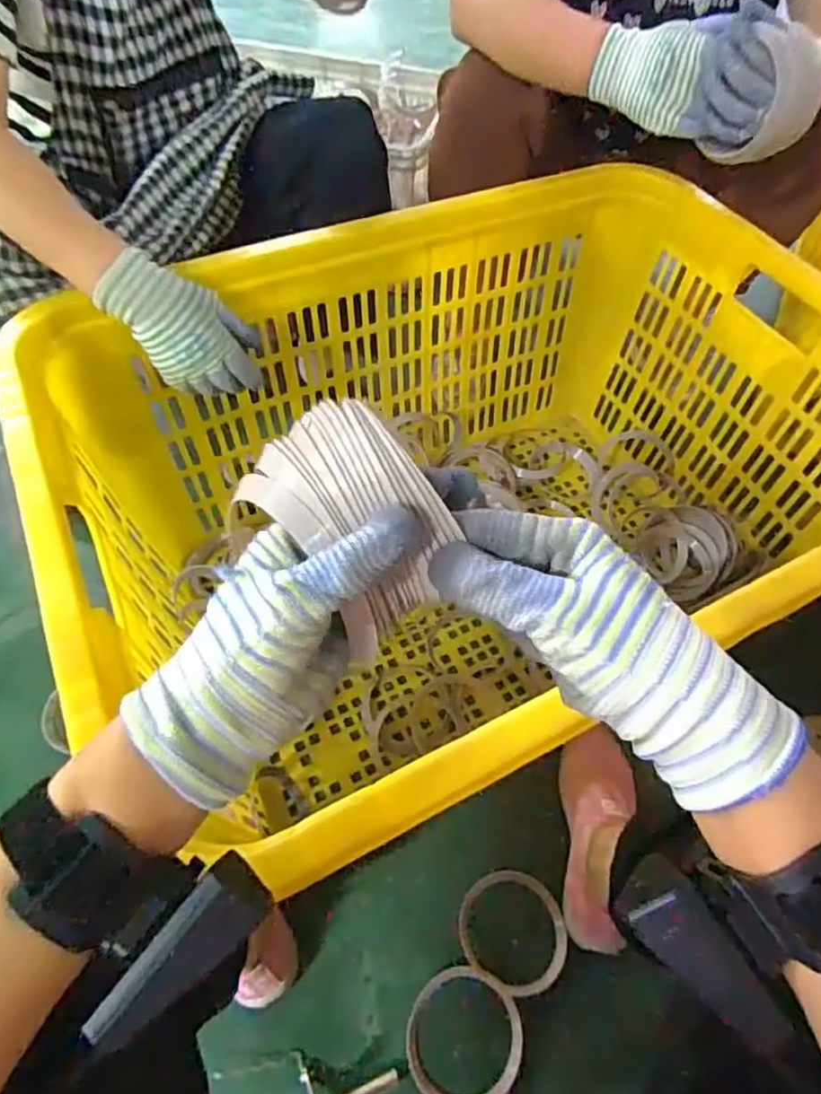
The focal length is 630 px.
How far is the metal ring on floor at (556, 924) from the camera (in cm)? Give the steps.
Edges: (515, 870), (516, 1000)
Actual size ≈ 13.8 cm
Apparent size = √((516 - 515)² + (1000 - 870)²) = 130 px
Depth = focal length × actual size / apparent size = 630 × 13.8 / 130 = 66.9 cm
